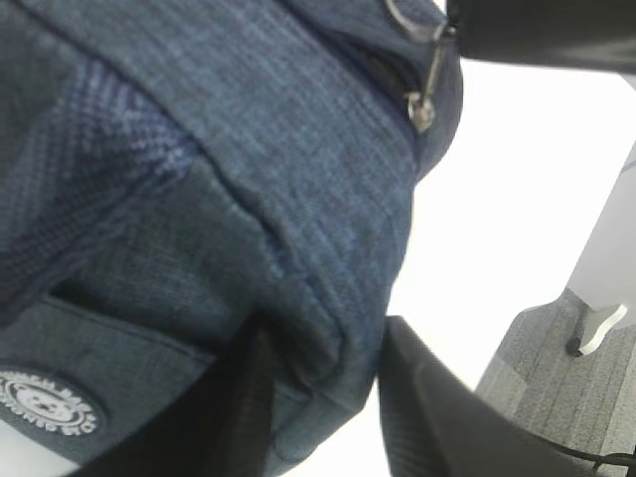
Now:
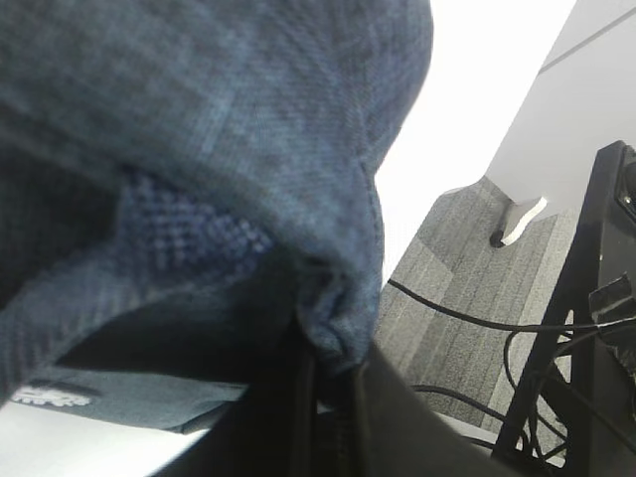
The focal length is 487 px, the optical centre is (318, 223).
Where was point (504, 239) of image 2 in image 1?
[582, 348]
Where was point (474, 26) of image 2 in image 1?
[543, 146]
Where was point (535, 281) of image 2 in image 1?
[619, 397]
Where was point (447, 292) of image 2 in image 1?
[521, 404]
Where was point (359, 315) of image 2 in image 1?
moved
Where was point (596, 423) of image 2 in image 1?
out of view
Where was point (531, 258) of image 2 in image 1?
[613, 371]
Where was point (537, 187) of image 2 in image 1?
[615, 293]
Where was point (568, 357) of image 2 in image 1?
out of view
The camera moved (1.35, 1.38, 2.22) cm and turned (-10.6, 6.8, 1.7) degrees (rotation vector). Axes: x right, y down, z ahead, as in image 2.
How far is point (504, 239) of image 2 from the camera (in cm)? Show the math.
Match in image 1: (582, 348)
Lens distortion: small
Corrected for the turn = (582, 348) rotated by (10.6, -6.8, -1.7) degrees = (507, 245)
Shift in y = 245 - 239 = 6 px, too small to triangulate
Depth by eye ≈ 152.9 cm
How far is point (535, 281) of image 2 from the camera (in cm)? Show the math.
Match in image 1: (619, 397)
Lens distortion: small
Corrected for the turn = (619, 397) rotated by (10.6, -6.8, -1.7) degrees = (537, 286)
Shift in y = 286 - 281 = 5 px, too small to triangulate
Depth by eye ≈ 156.7 cm
